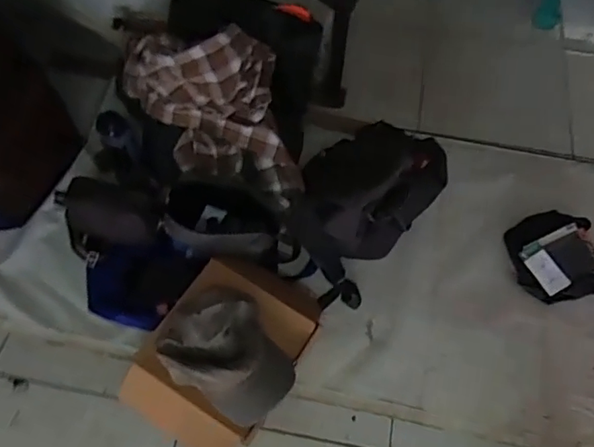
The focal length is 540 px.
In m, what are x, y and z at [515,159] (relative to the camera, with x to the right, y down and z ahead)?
(0.566, -0.164, 1.396)

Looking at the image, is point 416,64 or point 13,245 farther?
point 416,64

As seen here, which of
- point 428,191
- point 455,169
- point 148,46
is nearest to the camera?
point 428,191

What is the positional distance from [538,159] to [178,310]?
0.986 m

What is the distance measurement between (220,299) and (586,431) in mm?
770

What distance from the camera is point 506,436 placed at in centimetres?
106.2

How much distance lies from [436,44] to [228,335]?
3.643 ft

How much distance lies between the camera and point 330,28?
126.5 cm

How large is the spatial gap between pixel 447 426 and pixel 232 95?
80.9 cm

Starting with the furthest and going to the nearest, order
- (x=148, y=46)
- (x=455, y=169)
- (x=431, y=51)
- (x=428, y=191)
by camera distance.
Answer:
(x=431, y=51) > (x=455, y=169) > (x=148, y=46) > (x=428, y=191)

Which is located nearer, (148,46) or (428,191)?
(428,191)

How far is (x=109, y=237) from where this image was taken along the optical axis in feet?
3.849

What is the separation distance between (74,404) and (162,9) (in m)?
0.906

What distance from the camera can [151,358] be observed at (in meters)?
1.000

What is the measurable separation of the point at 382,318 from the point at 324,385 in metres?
0.194

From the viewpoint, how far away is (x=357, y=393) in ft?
3.561

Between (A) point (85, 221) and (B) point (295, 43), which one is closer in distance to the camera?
(A) point (85, 221)

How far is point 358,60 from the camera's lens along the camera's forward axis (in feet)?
5.455

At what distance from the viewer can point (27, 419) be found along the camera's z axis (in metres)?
1.046

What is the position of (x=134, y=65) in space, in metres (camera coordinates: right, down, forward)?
(-0.378, -0.365, 1.250)

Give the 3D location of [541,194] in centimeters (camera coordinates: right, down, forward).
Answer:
(61.4, -7.2, 135.2)

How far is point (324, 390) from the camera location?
3.556 ft

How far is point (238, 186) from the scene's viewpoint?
1.180 metres
